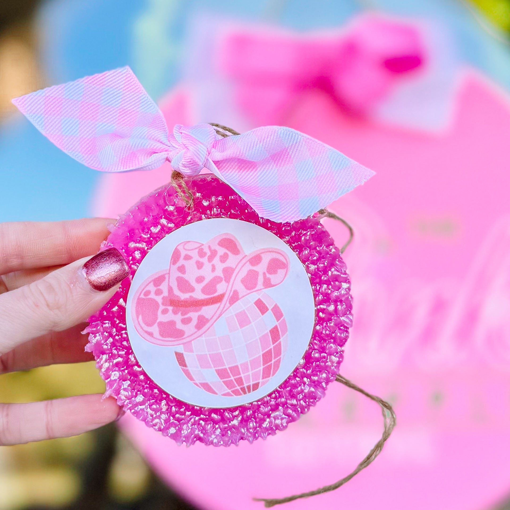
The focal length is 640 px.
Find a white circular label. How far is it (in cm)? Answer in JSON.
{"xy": [219, 313], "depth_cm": 19.3}
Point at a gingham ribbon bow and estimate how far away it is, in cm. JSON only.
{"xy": [145, 143], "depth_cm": 18.1}
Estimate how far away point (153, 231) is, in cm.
19.4
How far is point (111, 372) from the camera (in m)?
0.195
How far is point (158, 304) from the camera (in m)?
0.193
